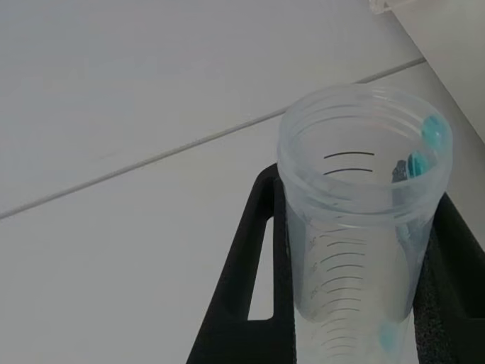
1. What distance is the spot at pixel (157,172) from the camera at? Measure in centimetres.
38.5 centimetres.
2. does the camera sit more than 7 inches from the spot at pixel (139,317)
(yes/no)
Yes.
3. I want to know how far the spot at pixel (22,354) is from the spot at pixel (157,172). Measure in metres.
0.159 metres.
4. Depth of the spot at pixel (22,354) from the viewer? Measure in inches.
13.2 inches.
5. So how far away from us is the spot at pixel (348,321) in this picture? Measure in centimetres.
10.8 centimetres.
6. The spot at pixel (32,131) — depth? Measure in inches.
16.2 inches.
